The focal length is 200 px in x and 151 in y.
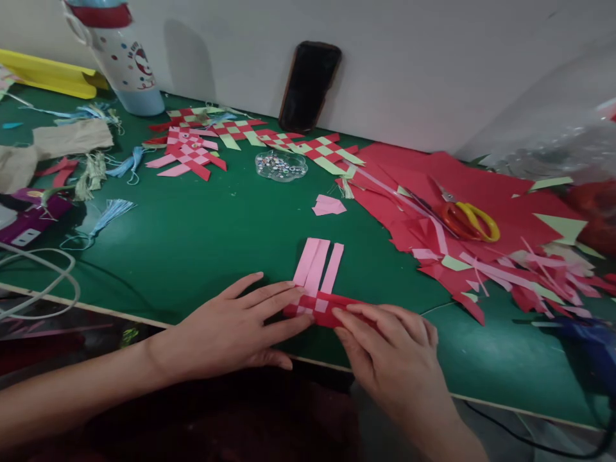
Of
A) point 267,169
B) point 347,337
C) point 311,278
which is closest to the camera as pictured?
point 347,337

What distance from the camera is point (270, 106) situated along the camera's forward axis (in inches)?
17.35

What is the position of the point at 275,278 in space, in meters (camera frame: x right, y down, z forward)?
(-0.045, 0.084, 0.267)

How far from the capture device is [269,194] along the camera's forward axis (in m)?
0.342

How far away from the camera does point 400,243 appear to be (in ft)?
1.164

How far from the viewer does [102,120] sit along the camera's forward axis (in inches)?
12.25

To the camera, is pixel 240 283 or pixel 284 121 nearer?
pixel 240 283

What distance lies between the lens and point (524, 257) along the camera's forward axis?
414 mm

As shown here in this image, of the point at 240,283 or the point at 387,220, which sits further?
the point at 387,220

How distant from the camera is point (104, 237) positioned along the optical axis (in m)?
0.226

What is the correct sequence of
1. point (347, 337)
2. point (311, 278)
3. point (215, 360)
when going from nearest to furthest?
1. point (215, 360)
2. point (347, 337)
3. point (311, 278)

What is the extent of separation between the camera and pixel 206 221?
0.281 metres

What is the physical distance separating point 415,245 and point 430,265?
44 mm

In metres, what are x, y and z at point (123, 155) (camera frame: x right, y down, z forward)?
(-0.326, -0.176, 0.298)

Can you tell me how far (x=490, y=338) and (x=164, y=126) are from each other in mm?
704

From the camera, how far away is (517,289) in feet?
1.228

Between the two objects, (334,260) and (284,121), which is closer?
(334,260)

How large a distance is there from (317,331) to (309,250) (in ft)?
0.439

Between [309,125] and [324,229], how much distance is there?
31.6 cm

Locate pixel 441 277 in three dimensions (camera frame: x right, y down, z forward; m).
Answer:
(0.192, 0.090, 0.343)

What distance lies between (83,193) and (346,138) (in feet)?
1.709

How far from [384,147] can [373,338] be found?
497 millimetres

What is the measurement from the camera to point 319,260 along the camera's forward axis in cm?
29.8
